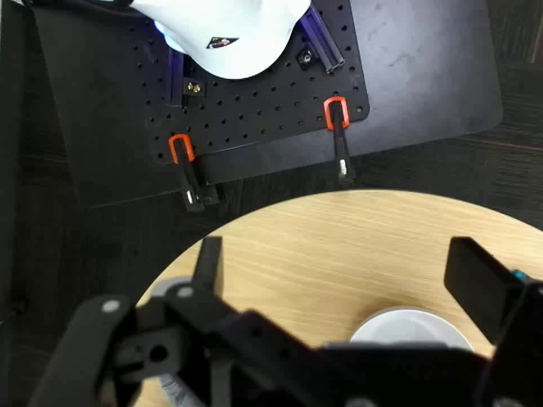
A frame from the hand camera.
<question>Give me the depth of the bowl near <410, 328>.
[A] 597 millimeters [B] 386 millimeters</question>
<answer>[A] 597 millimeters</answer>
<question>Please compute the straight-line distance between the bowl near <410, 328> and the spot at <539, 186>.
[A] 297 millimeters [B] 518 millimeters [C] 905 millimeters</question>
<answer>[C] 905 millimeters</answer>
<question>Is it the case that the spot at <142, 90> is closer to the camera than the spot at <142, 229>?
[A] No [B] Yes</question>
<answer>[B] Yes</answer>
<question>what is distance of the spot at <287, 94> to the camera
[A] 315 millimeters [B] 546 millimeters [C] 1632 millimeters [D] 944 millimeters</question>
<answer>[B] 546 millimeters</answer>
